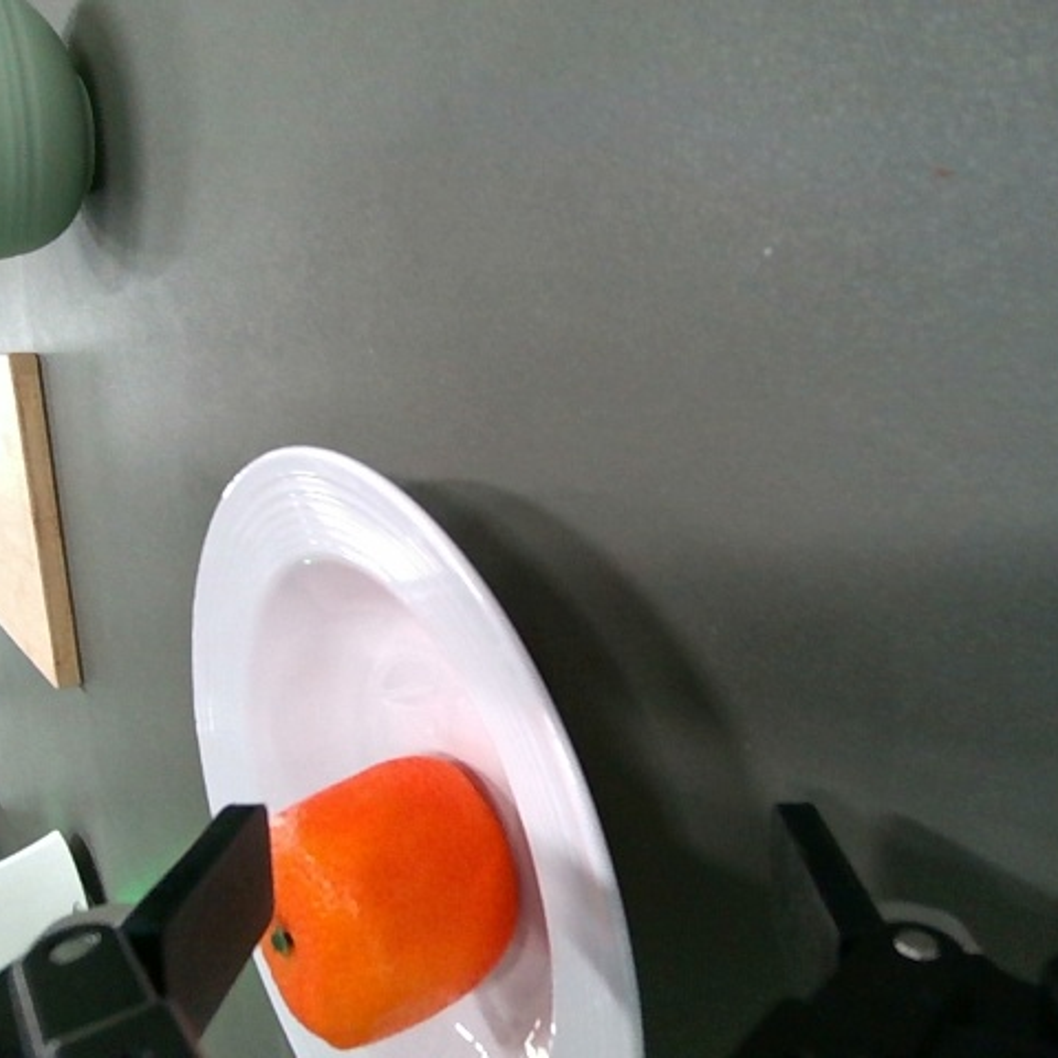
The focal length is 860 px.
Width of the orange at (393,860) please. Give it in inches. roughly 2.5 inches
Not the pixel distance, the real one: how far is the orange at (393,860) from the plate at (355,649) (inches)? roughly 3.0 inches
Which sits further from the lens, the plate at (355,649) or the orange at (393,860)? the plate
